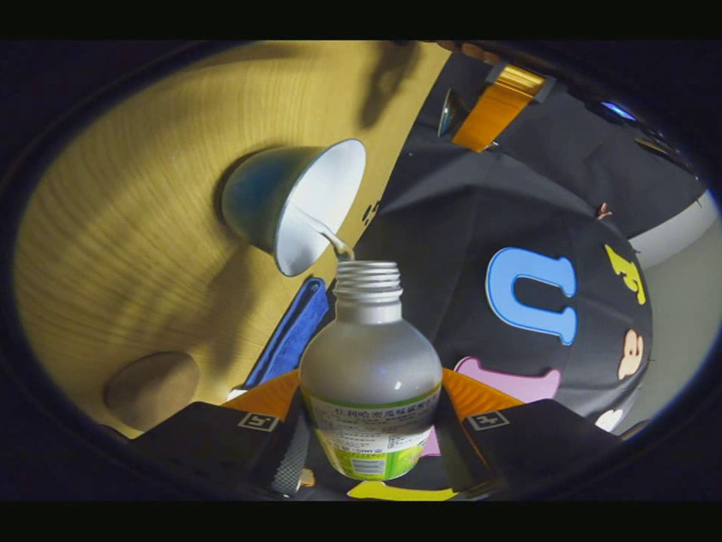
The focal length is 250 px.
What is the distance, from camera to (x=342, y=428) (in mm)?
79

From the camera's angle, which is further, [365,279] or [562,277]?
[562,277]

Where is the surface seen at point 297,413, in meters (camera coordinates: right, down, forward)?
(-0.028, 0.068, 0.082)

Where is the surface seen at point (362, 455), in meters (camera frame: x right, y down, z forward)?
(-0.001, 0.098, 0.081)

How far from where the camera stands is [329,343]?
3.48 inches

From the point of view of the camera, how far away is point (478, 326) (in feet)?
1.625

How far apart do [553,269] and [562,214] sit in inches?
6.77

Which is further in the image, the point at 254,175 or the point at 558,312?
the point at 558,312

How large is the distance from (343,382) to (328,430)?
38 millimetres

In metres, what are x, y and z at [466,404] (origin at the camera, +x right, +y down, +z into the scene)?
(0.044, 0.064, 0.079)

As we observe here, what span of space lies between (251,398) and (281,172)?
0.110m

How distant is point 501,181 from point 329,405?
0.656 metres

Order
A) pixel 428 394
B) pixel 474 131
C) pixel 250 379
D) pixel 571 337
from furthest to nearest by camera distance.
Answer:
pixel 571 337
pixel 250 379
pixel 474 131
pixel 428 394

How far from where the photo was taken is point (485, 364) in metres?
0.473

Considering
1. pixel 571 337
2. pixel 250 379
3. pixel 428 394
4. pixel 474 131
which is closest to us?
pixel 428 394

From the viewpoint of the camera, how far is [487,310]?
1.618 ft

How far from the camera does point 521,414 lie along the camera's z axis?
59 mm

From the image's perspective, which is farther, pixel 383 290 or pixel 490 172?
pixel 490 172

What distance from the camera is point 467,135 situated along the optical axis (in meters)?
0.135

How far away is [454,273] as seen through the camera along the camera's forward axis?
531 millimetres

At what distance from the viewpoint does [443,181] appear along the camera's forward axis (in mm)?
559

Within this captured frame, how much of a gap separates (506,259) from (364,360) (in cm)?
55.1

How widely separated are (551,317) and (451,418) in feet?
1.866
